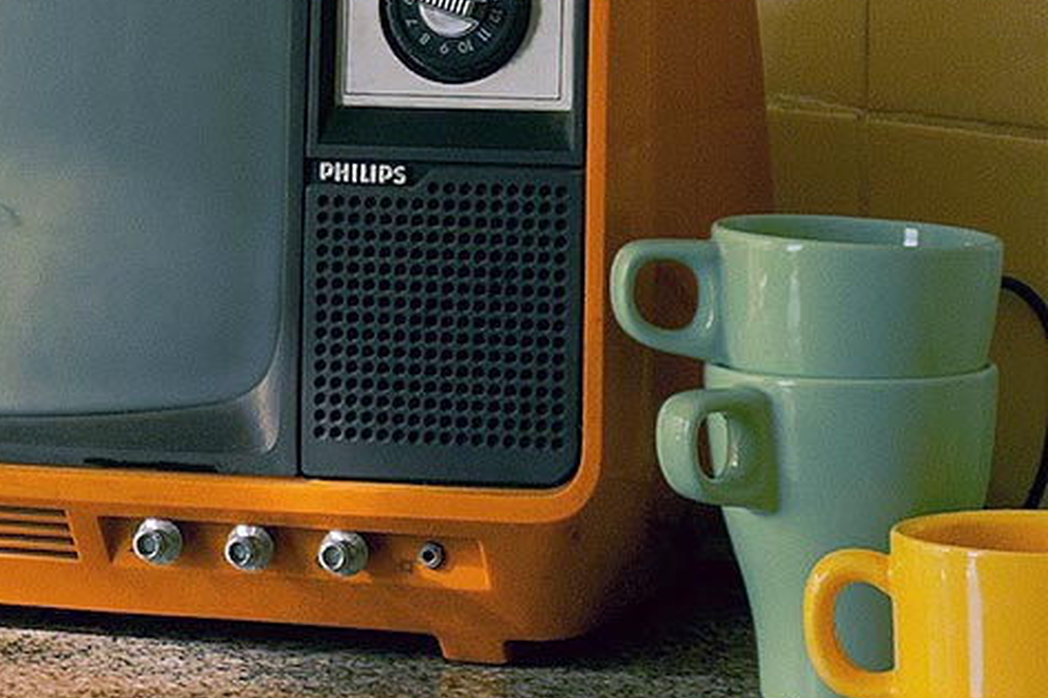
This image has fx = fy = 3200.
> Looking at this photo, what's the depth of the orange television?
1104 millimeters
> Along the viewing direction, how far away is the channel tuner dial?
1069 millimeters
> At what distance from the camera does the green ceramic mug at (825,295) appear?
1029 millimeters
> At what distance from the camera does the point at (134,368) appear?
1106 millimeters
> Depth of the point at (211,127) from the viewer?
1099 millimeters
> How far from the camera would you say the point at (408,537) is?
1081 millimeters
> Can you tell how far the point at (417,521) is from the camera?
1067 millimeters
